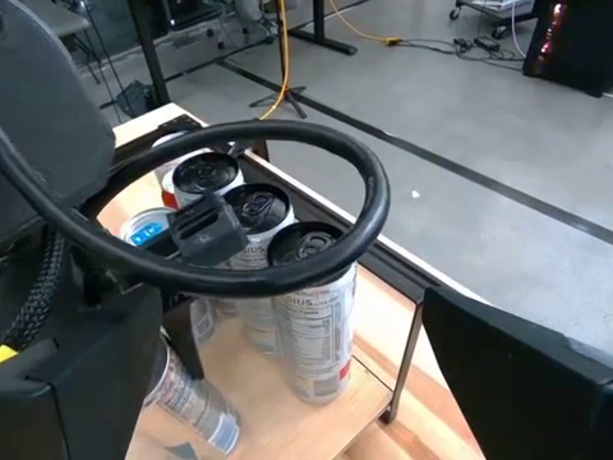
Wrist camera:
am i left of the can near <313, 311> Yes
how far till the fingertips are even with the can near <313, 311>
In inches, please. 4.8 inches
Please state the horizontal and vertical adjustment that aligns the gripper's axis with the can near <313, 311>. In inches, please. 0.8 inches right, 3.1 inches down
